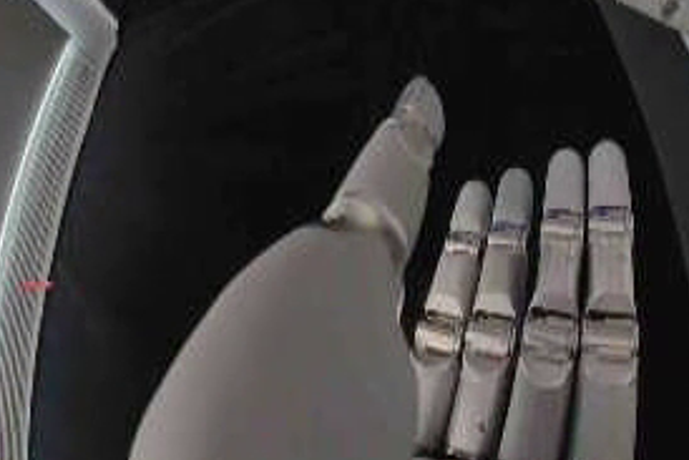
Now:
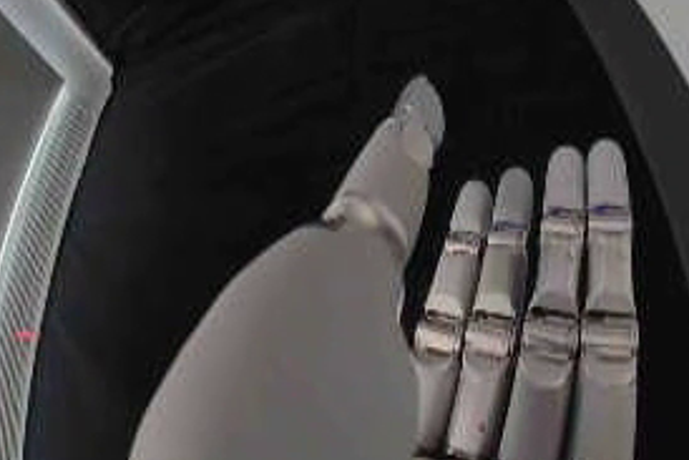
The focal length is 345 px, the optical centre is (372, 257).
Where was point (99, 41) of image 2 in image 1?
out of view
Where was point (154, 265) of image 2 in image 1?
[160, 212]
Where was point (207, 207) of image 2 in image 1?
[212, 154]
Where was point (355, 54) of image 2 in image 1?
[361, 5]
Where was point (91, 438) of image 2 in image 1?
[97, 384]
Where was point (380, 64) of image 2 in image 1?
[386, 15]
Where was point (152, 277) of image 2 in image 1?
[157, 224]
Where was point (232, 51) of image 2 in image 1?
[238, 2]
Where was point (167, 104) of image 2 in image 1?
[172, 55]
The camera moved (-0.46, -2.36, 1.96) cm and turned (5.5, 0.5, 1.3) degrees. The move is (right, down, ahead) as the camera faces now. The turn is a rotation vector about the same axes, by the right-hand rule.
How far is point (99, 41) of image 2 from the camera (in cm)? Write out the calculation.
Same point in image 1: out of view, so can't triangulate
Depth by eye ≈ 114.7 cm
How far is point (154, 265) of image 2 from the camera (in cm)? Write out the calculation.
Same point in image 1: (160, 212)
Lens distortion: too large to triangulate
Depth by eye ≈ 85.1 cm
